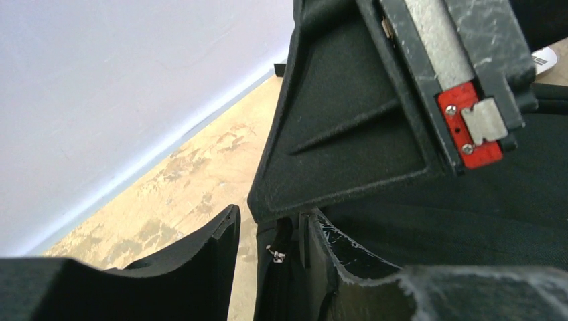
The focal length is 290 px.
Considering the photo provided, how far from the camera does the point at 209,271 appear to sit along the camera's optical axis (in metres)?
0.084

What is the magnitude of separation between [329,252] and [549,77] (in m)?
0.431

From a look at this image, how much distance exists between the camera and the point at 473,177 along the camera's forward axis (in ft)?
0.778

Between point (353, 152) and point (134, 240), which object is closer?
point (353, 152)

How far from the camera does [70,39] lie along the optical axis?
0.303 meters

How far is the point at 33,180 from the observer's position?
33.6cm

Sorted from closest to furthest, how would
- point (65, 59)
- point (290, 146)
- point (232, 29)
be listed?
point (290, 146), point (65, 59), point (232, 29)

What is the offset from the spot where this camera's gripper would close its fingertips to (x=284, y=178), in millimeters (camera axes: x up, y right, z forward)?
(19, 6, -33)

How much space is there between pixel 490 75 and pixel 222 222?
0.097 metres

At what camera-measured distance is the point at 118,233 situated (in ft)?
1.106

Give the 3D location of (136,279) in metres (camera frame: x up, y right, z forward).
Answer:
(-0.018, -0.023, 0.044)

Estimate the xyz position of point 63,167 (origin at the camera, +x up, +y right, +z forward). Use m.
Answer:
(-0.005, -0.278, 0.353)

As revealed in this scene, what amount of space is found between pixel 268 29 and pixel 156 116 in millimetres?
234

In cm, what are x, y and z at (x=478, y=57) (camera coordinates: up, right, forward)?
(2.3, 4.1, 6.1)

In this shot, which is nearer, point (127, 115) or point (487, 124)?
point (487, 124)

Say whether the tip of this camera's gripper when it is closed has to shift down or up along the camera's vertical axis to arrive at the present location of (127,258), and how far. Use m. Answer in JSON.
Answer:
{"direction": "down", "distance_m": 0.079}

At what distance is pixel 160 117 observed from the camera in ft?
1.363

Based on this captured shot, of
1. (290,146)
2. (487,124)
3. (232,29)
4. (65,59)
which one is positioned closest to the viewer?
(487,124)

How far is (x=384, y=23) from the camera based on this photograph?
7.7cm

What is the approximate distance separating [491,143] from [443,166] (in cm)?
1.4

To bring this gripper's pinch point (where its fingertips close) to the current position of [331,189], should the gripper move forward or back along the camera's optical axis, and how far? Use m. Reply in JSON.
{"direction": "back", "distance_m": 0.044}

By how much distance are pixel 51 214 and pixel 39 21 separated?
0.756 ft

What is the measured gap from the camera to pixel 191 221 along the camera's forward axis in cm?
32.6

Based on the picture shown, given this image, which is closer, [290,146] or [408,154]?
[408,154]

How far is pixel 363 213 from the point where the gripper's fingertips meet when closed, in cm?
10.5

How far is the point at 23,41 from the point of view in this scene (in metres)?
0.278

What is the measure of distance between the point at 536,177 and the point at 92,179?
0.483m
